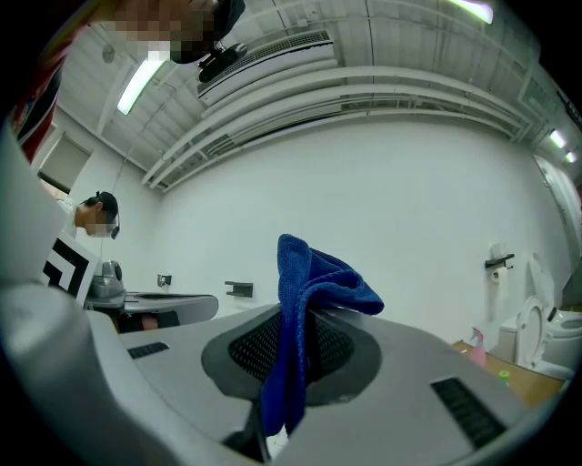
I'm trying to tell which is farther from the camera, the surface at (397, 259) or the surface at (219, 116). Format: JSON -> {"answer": "surface at (219, 116)"}
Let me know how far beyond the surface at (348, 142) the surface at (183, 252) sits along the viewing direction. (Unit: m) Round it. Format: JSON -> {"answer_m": 0.2}
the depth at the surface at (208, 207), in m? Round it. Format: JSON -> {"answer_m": 1.4}
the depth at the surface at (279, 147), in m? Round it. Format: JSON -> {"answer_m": 1.4}
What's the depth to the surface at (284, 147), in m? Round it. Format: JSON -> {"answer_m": 1.3}
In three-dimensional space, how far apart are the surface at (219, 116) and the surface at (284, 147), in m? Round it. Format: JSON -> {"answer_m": 0.8}
